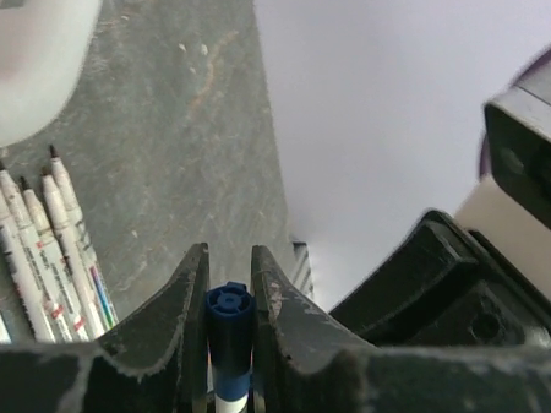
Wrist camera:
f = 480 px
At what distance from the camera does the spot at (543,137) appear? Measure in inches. Around 5.4 in.
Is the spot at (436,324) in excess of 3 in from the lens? Yes.
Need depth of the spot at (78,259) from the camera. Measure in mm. Around 256 mm.
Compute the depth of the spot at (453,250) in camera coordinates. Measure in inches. Around 6.3 in.
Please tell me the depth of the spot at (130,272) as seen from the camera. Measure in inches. Around 12.5 in.
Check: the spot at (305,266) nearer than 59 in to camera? Yes.
